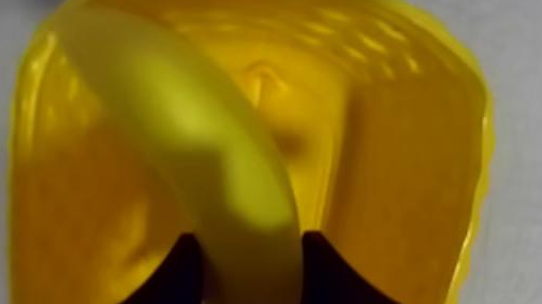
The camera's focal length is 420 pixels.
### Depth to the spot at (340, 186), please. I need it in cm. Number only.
24.4

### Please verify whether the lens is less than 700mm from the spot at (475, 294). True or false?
true

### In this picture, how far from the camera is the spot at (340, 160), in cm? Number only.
24.4

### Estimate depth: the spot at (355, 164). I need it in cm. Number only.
23.9

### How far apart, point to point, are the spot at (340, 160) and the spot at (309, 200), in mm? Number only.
30

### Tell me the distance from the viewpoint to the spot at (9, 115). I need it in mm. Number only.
244

